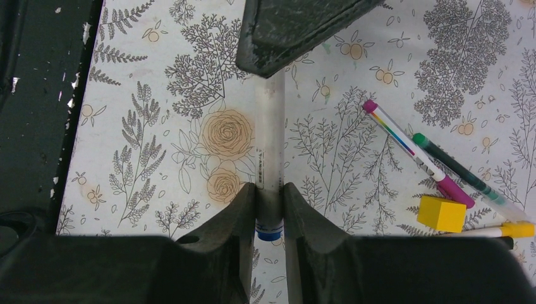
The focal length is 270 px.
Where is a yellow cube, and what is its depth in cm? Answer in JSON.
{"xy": [442, 212], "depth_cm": 22.9}
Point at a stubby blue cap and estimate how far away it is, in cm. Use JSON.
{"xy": [267, 237], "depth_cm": 13.8}
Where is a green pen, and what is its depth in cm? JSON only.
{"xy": [497, 202], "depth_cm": 25.7}
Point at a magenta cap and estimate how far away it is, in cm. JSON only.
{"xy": [449, 189], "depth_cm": 24.6}
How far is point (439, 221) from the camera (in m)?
0.229
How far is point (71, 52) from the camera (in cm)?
19.4
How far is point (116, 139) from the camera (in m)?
0.205
